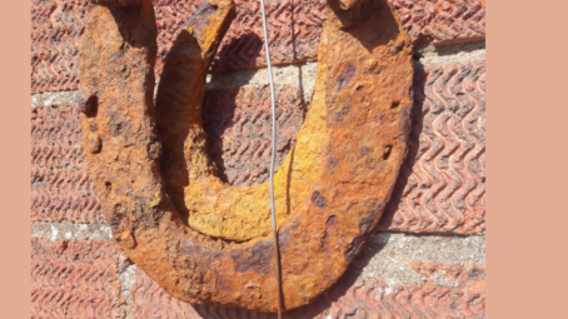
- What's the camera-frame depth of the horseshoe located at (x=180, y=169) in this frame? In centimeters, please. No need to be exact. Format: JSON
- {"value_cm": 47}
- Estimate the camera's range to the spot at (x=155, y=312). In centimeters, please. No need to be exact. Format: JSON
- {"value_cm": 49}
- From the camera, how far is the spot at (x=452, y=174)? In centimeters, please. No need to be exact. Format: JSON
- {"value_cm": 40}
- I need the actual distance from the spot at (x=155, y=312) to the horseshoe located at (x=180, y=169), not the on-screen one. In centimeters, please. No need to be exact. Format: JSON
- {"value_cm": 8}
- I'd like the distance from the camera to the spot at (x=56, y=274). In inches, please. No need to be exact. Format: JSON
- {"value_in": 22}
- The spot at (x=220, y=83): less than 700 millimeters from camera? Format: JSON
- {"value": true}
